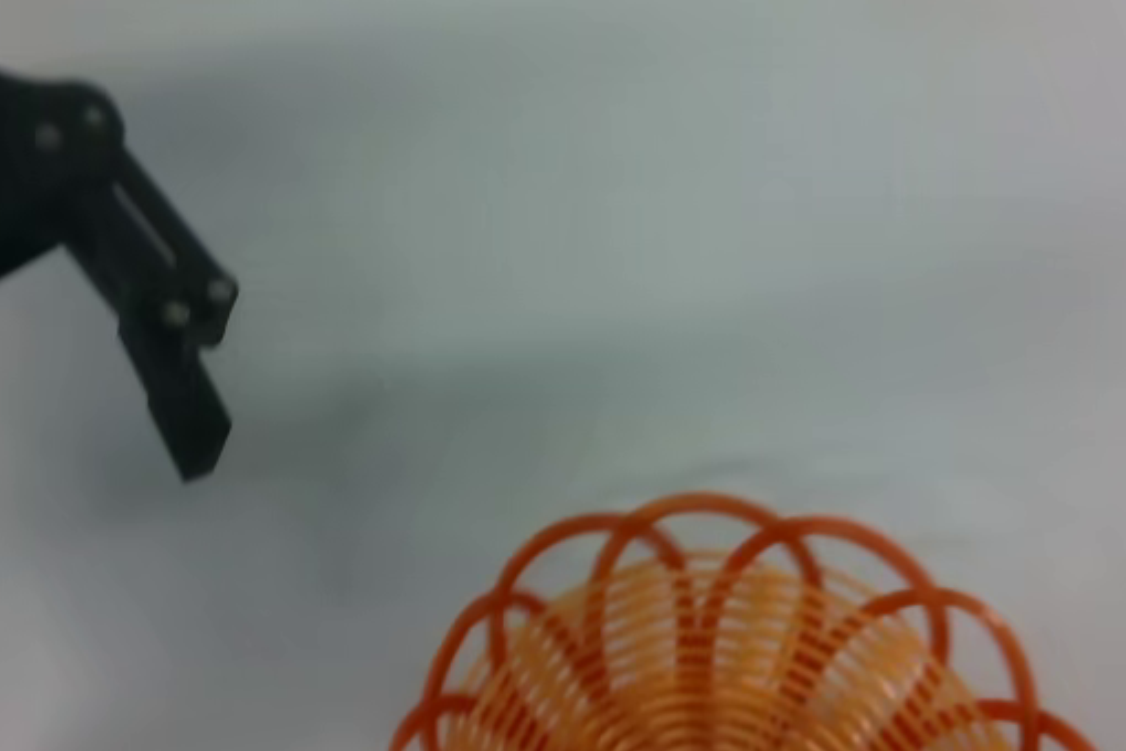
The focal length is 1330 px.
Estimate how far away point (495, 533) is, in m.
0.319
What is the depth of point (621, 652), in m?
0.271
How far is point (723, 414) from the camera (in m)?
0.336
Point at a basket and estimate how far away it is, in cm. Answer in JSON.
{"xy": [703, 710], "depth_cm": 27.1}
